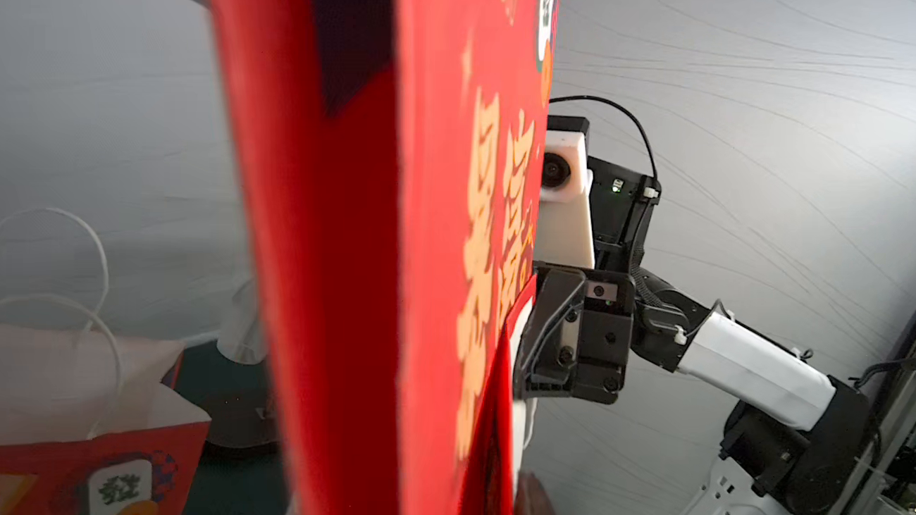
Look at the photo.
How far in front of the end effector tip, along its axis, is the bag @ (3,448)?
A: 0.243 m B: 0.487 m C: 0.061 m D: 0.122 m
=> D
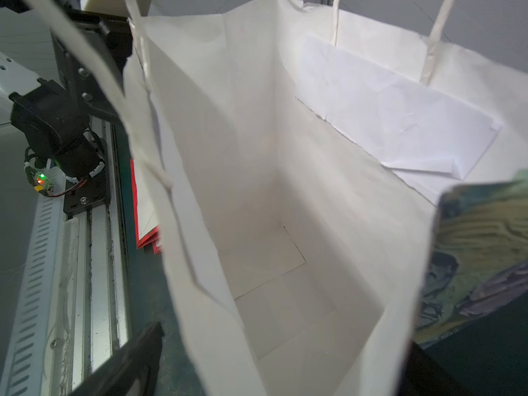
How far in front of the end effector tip, along its axis, is the paper @ (427,135)?
A: 0.061 m B: 0.030 m
=> A
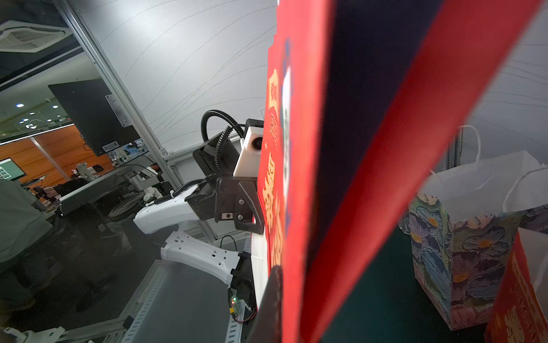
How far in front of the end effector tip, along its axis, is the bag @ (463,224)?
A: 0.160 m B: 0.338 m C: 0.233 m D: 0.110 m
=> A
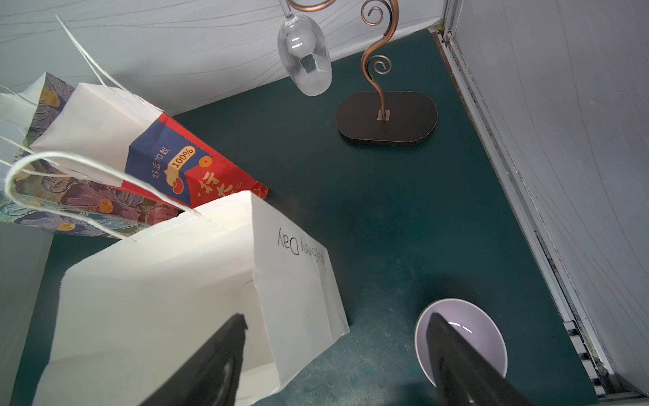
How far in front of the end effector tip, along its axis, is the white bag @ (217,247)?
A: 0.290 m B: 0.162 m
=> B
